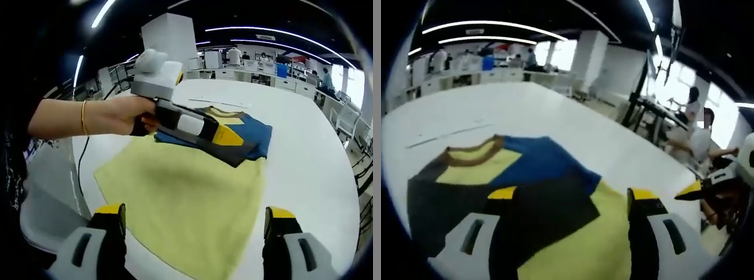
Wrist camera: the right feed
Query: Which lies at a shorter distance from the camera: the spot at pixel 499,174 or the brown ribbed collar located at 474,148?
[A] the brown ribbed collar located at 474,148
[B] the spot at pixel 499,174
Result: [B] the spot at pixel 499,174
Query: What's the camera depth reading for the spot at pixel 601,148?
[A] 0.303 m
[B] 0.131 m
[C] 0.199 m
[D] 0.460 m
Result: [A] 0.303 m
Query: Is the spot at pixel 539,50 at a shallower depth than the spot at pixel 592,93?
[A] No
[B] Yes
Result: [A] No
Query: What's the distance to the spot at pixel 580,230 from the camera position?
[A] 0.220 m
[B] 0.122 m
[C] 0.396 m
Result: [B] 0.122 m
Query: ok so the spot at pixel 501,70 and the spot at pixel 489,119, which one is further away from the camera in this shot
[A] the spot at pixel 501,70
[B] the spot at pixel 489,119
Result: [A] the spot at pixel 501,70
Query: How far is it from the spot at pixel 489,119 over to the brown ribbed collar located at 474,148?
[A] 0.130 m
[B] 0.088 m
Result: [A] 0.130 m
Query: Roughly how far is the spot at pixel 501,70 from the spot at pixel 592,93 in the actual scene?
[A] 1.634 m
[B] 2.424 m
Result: [B] 2.424 m
